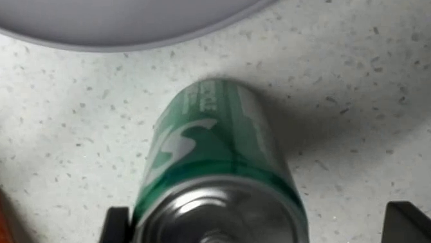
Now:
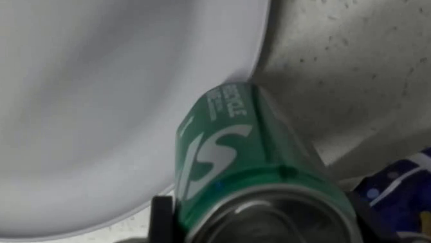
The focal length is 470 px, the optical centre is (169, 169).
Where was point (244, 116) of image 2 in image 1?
moved
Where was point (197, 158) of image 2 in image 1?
moved
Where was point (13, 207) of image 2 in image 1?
[126, 7]
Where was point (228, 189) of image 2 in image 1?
moved
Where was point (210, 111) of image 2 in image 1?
moved
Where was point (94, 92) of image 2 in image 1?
out of view
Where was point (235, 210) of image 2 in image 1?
moved
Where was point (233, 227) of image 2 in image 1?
moved
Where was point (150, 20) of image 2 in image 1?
out of view
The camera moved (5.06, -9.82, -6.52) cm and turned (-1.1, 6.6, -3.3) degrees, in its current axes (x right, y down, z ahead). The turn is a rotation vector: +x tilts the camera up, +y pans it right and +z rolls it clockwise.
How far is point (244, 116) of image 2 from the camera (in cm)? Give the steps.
Match in image 1: it moved, so can't triangulate
Estimated depth: about 17.6 cm
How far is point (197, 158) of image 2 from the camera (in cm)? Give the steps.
Match in image 1: it moved, so can't triangulate
Estimated depth: about 16.4 cm
